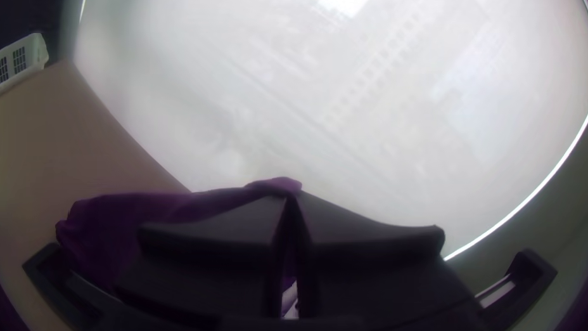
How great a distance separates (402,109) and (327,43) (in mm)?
245

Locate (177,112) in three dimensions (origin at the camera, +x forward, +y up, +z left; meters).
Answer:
(0.621, 0.162, 0.381)

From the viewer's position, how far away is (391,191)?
621mm

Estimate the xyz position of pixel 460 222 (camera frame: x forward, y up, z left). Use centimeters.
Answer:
(58.8, -22.6, -58.5)

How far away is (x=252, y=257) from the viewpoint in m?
0.04

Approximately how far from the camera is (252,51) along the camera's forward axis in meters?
0.50

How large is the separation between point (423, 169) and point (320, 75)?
391 mm

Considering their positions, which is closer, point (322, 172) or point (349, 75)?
point (349, 75)

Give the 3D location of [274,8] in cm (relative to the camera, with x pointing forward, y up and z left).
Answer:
(42.4, 37.5, 4.9)

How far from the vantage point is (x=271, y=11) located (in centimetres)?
42.9

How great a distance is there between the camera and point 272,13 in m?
0.43

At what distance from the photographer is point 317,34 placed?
441 mm

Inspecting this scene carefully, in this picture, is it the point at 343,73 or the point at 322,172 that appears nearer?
the point at 343,73

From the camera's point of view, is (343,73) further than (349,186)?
No

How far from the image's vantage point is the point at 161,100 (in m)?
0.61

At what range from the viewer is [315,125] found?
583 millimetres

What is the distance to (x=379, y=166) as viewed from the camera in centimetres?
59.2

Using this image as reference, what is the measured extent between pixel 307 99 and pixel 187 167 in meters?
0.43

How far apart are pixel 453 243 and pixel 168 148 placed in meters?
1.09

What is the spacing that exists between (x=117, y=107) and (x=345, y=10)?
0.85m

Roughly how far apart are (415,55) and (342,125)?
266 mm
